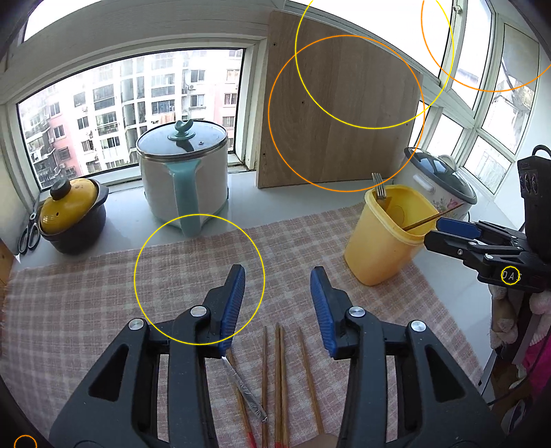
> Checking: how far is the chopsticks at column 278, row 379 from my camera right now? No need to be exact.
207 millimeters.
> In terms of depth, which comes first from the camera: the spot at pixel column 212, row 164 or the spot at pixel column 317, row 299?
The spot at pixel column 317, row 299.
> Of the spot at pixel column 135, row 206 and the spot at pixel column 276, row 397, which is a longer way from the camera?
The spot at pixel column 135, row 206.
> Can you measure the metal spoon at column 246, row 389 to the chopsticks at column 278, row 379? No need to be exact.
43 millimeters.
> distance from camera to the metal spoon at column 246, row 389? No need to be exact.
192 millimeters.
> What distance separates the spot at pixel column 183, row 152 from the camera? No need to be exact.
277 millimeters.
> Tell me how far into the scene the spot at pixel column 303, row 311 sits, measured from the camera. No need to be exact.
290 millimeters.
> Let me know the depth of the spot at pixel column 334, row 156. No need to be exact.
524 millimeters.
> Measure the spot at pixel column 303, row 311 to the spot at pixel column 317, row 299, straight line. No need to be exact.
218 millimeters.
